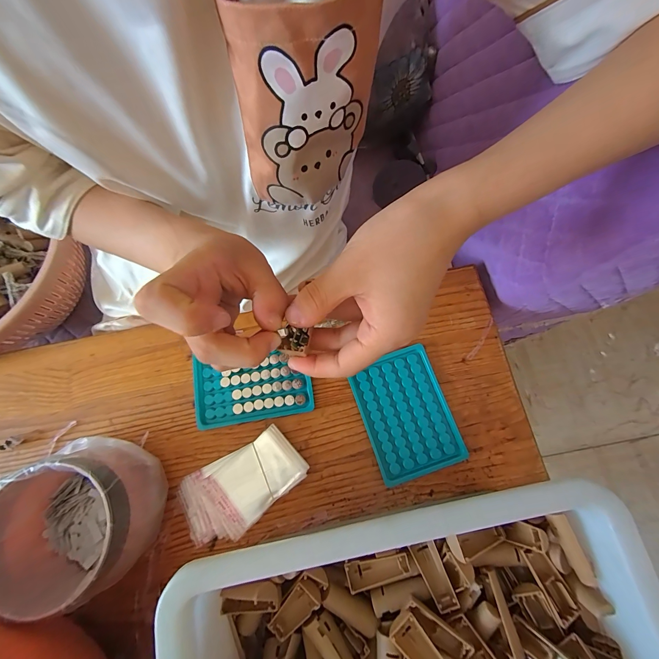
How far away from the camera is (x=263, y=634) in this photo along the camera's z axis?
26.0 cm

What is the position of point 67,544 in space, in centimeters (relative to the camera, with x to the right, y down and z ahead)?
(-26.3, 21.6, 30.9)

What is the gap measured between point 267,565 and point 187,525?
0.161m

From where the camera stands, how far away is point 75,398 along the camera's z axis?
1.189 ft

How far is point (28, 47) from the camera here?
153mm

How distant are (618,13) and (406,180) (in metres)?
0.312

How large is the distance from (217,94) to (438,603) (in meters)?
0.385

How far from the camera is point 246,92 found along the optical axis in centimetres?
17.3

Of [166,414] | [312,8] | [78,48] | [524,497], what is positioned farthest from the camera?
[166,414]

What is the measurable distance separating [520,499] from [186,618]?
0.772ft

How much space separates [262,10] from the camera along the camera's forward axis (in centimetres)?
13.6

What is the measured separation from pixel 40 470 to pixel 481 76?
0.607 metres

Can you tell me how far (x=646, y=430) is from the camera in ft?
2.645

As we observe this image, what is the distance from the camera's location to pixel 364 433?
34.1 centimetres

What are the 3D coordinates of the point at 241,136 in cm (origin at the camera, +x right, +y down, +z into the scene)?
(-6.4, -13.9, 22.2)

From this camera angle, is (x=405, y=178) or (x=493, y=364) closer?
(x=493, y=364)

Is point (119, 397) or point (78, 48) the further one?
point (119, 397)

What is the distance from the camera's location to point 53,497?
30.7cm

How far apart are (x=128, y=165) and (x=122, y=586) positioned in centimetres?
38.5

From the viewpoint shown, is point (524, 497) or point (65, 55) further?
point (524, 497)

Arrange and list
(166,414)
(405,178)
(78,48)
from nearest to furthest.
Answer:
(78,48) < (166,414) < (405,178)

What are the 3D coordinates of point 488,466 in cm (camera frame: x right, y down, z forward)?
(16.9, 14.6, 32.7)

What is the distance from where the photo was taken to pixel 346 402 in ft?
1.154
